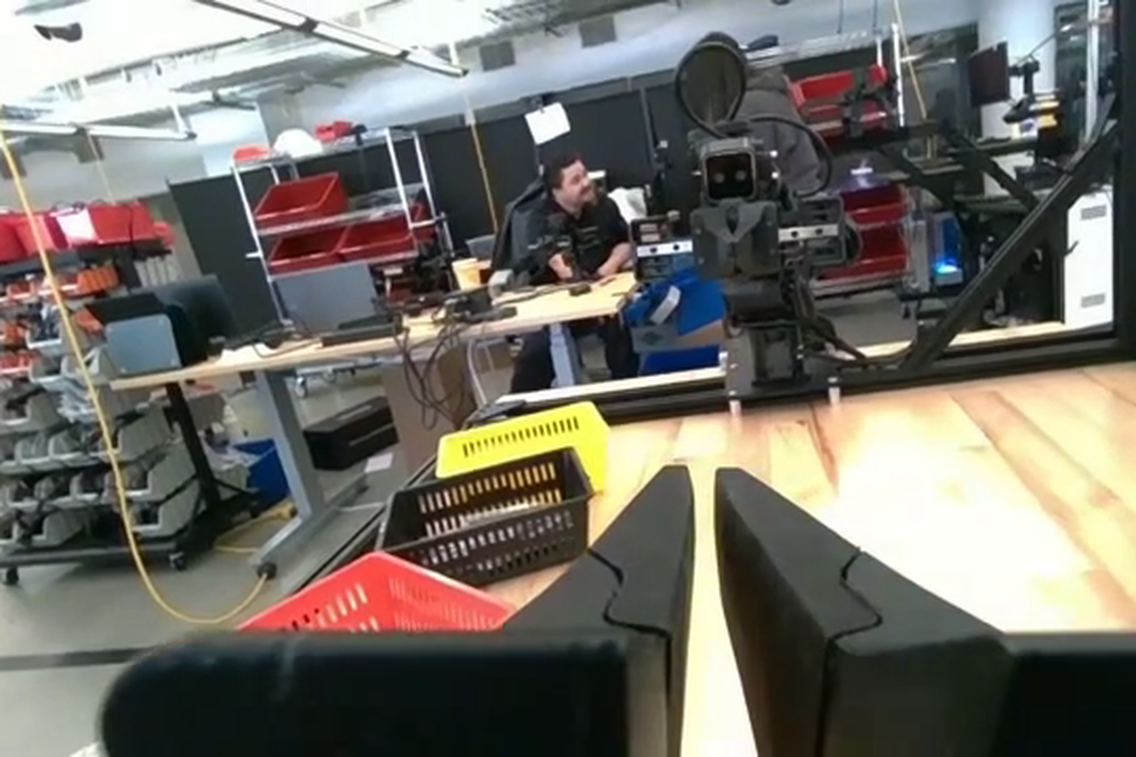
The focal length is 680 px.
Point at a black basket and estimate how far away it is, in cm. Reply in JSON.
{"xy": [491, 524], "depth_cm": 47.5}
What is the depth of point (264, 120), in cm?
445.6
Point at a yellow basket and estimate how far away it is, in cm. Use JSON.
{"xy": [564, 427], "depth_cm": 68.7}
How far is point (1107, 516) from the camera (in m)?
0.438
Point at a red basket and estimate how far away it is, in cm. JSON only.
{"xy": [297, 200], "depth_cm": 441.6}
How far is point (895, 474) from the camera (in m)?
0.548
